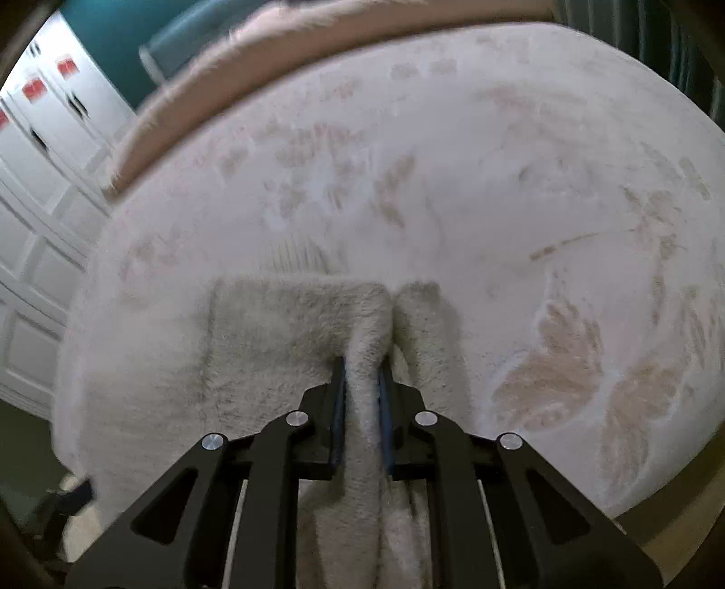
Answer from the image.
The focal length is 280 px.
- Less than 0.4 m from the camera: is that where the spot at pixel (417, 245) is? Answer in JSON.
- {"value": true}
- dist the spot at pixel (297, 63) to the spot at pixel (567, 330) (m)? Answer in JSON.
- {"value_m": 0.788}
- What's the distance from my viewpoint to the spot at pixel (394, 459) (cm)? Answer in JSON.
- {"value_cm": 6.7}
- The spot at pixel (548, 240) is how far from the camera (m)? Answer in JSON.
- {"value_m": 0.164}
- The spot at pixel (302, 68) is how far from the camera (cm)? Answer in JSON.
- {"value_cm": 53.8}
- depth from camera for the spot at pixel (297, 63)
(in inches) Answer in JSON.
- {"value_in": 20.5}
